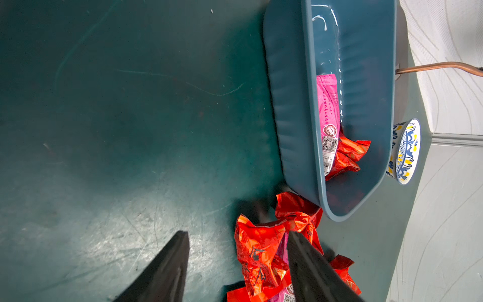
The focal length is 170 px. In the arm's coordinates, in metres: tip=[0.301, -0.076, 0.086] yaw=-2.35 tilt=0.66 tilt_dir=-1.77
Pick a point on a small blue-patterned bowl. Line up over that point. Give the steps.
Small blue-patterned bowl: at (410, 141)
Going straight down, the gripper lands at: (195, 196)
Gap right in the picture ≈ 0.440 m
Gap up in the picture ≈ 0.030 m
Picture right, in the arm's axes = (cos(yaw), sin(yaw)) = (cos(-2.35), sin(-2.35)) = (-0.703, -0.711)
Picture up, in the arm's axes = (-sin(yaw), cos(yaw)) = (0.711, -0.703)
Move = gap right * picture right + gap up * picture up = 0.440 * (-0.703, -0.711) + 0.030 * (0.711, -0.703) = (-0.288, -0.334) m
Target = tip + move = (0.301, -0.076) + (-0.288, -0.334) = (0.013, -0.410) m
Distance to move = sqrt((-0.288)^2 + (-0.334)^2) = 0.441 m
Lined up before the move (within 0.02 m)? 0.441 >= 0.02, so no
